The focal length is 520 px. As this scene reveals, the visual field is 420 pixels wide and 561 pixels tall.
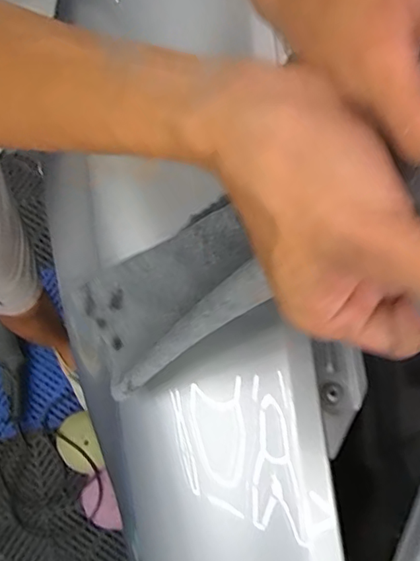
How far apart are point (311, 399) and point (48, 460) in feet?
3.320

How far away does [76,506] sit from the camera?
3.945 feet

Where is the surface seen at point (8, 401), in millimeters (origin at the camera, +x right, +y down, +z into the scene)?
(-496, 297, 1254)

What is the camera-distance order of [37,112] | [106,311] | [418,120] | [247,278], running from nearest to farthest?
[418,120]
[37,112]
[247,278]
[106,311]

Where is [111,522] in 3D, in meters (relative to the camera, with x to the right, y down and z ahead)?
(-0.226, 0.557, 1.168)

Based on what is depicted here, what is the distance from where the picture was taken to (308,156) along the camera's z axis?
18.1 centimetres

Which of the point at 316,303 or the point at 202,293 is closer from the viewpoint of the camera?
the point at 316,303

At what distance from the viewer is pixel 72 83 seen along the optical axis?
232 millimetres

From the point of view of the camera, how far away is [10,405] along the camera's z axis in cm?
125.3

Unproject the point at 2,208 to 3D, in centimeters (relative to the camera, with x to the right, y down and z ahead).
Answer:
(-26.7, -9.2, 66.7)

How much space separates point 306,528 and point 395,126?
30.1 centimetres

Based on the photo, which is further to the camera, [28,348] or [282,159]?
[28,348]

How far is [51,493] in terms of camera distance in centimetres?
120.4

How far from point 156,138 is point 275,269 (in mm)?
71

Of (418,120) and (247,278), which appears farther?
(247,278)

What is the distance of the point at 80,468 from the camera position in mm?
1201

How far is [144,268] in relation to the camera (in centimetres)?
45.0

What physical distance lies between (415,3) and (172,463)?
42.6cm

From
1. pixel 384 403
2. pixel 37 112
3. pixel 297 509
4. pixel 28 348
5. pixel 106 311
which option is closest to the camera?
pixel 37 112

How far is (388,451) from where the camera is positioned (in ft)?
1.403

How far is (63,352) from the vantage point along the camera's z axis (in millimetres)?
1225

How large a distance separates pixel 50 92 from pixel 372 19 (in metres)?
0.137

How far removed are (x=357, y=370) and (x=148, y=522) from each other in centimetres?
24.7
